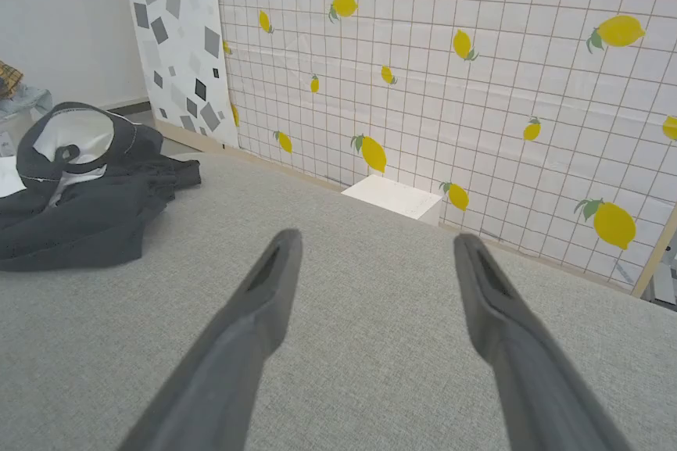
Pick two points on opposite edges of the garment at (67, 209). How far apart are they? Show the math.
Real span ≈ 18.5 cm
Opposite edges: (18, 270), (138, 124)
Span in pixels = √((138 - 18)² + (270 - 124)²) = 189 px
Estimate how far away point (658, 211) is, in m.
0.725
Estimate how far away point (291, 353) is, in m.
0.280
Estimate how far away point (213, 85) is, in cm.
135.4
